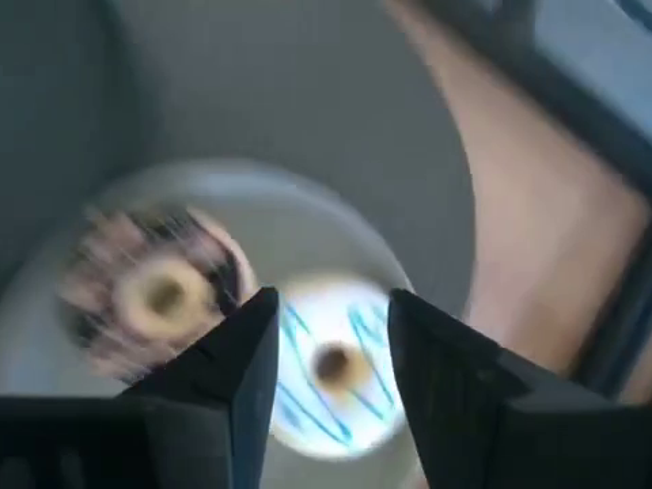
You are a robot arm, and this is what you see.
[INFO] the surface at (179, 438)-to-surface at (387, 447) depth gap: 17.8 centimetres
[INFO] the surface at (128, 224) distance from the surface at (594, 227): 27.8 centimetres
[INFO] estimated depth of the surface at (594, 227): 29.2 centimetres
